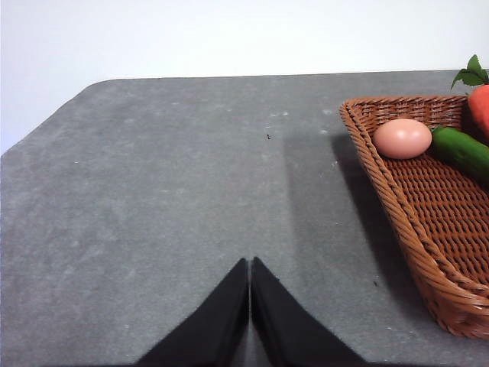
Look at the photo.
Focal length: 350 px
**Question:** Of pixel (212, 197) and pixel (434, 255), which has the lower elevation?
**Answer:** Pixel (212, 197).

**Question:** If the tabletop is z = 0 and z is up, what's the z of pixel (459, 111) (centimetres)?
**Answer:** 4.6 centimeters.

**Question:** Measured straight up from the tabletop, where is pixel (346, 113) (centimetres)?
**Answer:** 6.1 centimeters.

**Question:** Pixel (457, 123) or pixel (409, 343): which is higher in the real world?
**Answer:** Pixel (457, 123).

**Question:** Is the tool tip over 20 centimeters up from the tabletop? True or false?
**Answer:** False.

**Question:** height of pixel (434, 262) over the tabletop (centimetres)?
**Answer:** 5.7 centimeters.

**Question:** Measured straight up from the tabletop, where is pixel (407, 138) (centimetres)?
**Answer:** 4.1 centimeters.

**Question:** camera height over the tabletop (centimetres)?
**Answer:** 20.8 centimeters.

